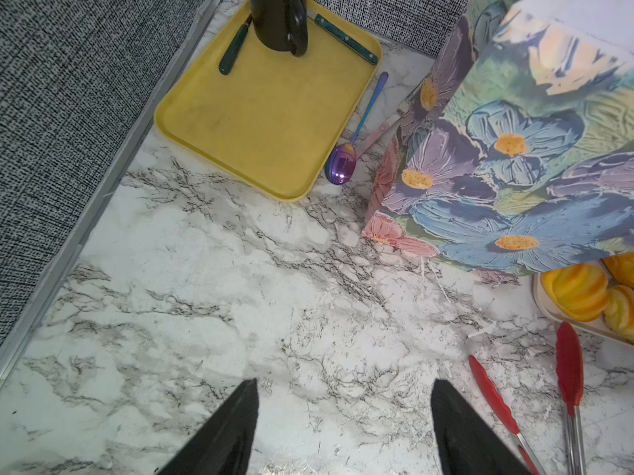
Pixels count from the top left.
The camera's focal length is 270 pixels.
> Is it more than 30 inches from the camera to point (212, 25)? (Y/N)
N
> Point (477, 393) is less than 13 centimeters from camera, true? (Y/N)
N
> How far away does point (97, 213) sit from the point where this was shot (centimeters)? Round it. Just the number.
34
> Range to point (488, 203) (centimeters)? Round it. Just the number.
20
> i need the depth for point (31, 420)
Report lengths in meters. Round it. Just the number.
0.28
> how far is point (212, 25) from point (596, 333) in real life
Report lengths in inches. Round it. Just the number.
27
